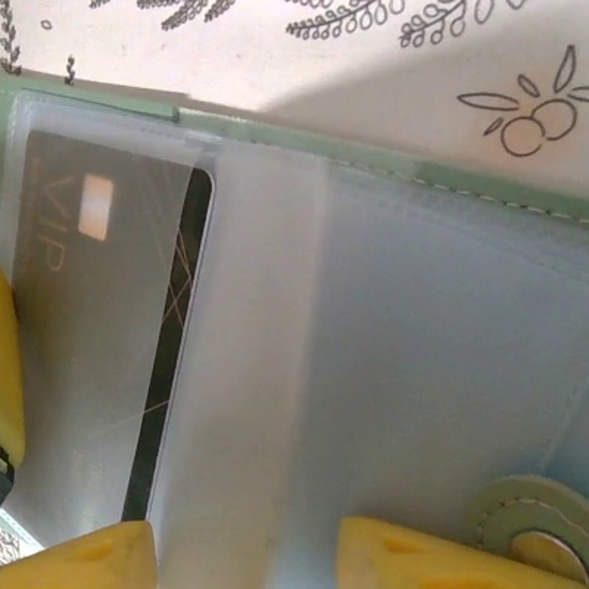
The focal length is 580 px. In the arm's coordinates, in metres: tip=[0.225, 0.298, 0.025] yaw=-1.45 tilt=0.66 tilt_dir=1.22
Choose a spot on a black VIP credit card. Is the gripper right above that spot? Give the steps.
Black VIP credit card: at (96, 312)
Spot straight below the gripper: (282, 517)
Offset right in the image ≈ -0.045 m
Offset up in the image ≈ 0.034 m
Image right, in the arm's axes = (cos(yaw), sin(yaw)) = (cos(-1.45), sin(-1.45)) = (0.121, -0.993)
Image up, in the arm's axes = (-sin(yaw), cos(yaw)) = (0.993, 0.121)
Move = offset right × image right + offset up × image up = -0.045 × (0.121, -0.993) + 0.034 × (0.993, 0.121) = (0.028, 0.049) m
Goal = tip + move = (0.225, 0.298) + (0.028, 0.049) = (0.253, 0.347) m
Length of the move = √(0.028² + 0.049²) = 0.056 m
Lined up (within 0.02 m)? 0.056 ≥ 0.02, so no
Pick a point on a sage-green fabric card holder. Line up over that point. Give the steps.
Sage-green fabric card holder: at (471, 312)
Spot straight below the gripper: (282, 517)
Offset right in the image ≈ 0.030 m
Offset up in the image ≈ 0.039 m
Image right, in the arm's axes = (cos(yaw), sin(yaw)) = (cos(-1.45), sin(-1.45)) = (0.121, -0.993)
Image up, in the arm's axes = (-sin(yaw), cos(yaw)) = (0.993, 0.121)
Move = offset right × image right + offset up × image up = 0.030 × (0.121, -0.993) + 0.039 × (0.993, 0.121) = (0.042, -0.025) m
Goal = tip + move = (0.225, 0.298) + (0.042, -0.025) = (0.267, 0.273) m
Length of the move = √(0.042² + (-0.025)²) = 0.049 m
Already lined up (within 0.02 m)? 0.049 ≥ 0.02, so no
